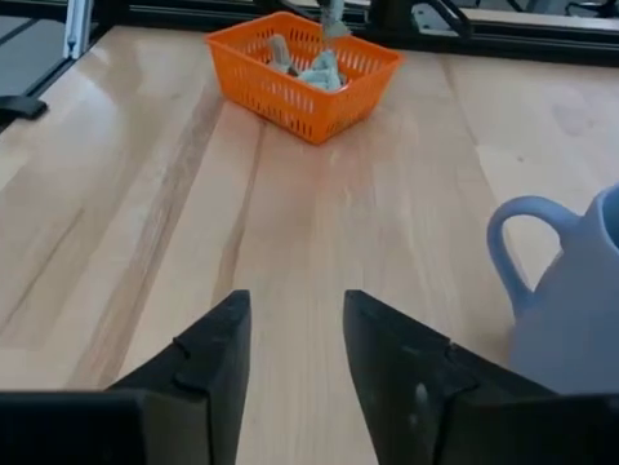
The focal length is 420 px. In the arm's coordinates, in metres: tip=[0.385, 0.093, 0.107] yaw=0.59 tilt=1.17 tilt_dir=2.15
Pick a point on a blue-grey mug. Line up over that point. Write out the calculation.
Blue-grey mug: at (589, 330)
Spot straight below the gripper: (276, 460)
Gap right in the image: about 0.123 m
Gap up in the image: about 0.028 m
Image right, in the arm's axes = (cos(yaw), sin(yaw)) = (cos(0.59), sin(0.59)) = (0.831, 0.556)
Image up, in the arm's axes = (-sin(yaw), cos(yaw)) = (-0.556, 0.831)
Move = gap right * image right + gap up * image up = 0.123 * (0.831, 0.556) + 0.028 * (-0.556, 0.831) = (0.087, 0.092) m
Target = tip + move = (0.385, 0.093) + (0.087, 0.092) = (0.472, 0.185) m
Length of the move = sqrt(0.087^2 + 0.092^2) = 0.127 m
Already lined up (within 0.02 m)? 0.127 >= 0.02, so no
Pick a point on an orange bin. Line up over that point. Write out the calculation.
Orange bin: at (314, 111)
Spot straight below the gripper: (276, 460)
Gap right in the image: about 0.038 m
Gap up in the image: about 0.247 m
Image right, in the arm's axes = (cos(yaw), sin(yaw)) = (cos(0.59), sin(0.59)) = (0.831, 0.556)
Image up, in the arm's axes = (-sin(yaw), cos(yaw)) = (-0.556, 0.831)
Move = gap right * image right + gap up * image up = 0.038 * (0.831, 0.556) + 0.247 * (-0.556, 0.831) = (-0.106, 0.226) m
Target = tip + move = (0.385, 0.093) + (-0.106, 0.226) = (0.279, 0.319) m
Length of the move = sqrt((-0.106)^2 + 0.226^2) = 0.250 m
Already lined up (within 0.02 m)? 0.250 >= 0.02, so no
